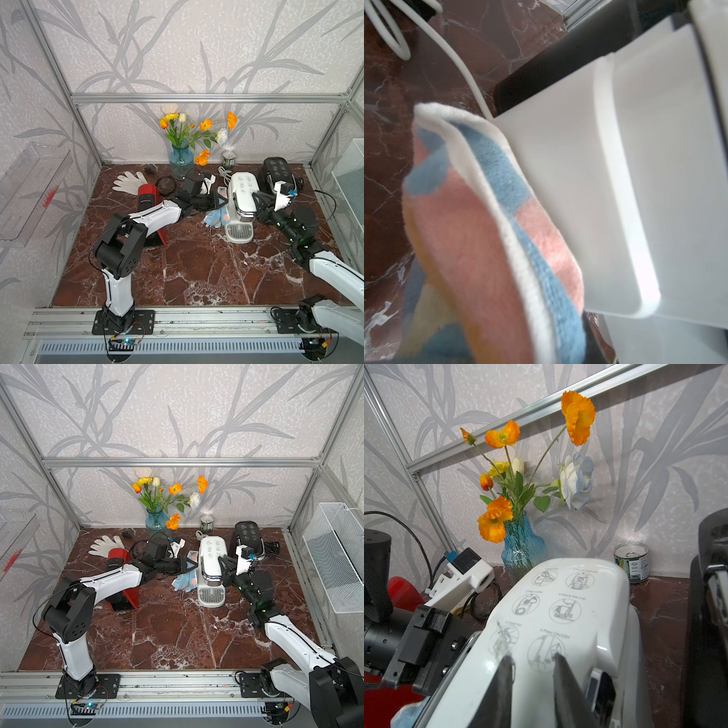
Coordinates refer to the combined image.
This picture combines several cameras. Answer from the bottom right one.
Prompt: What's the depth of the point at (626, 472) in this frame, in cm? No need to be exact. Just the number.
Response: 46

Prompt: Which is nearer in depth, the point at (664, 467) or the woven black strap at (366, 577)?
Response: woven black strap at (366, 577)

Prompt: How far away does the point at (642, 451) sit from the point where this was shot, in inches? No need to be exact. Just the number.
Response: 17

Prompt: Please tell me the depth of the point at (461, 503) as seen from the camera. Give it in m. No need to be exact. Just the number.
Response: 0.72

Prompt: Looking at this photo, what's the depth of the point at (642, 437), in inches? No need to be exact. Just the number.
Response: 16

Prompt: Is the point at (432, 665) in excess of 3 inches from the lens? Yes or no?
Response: yes

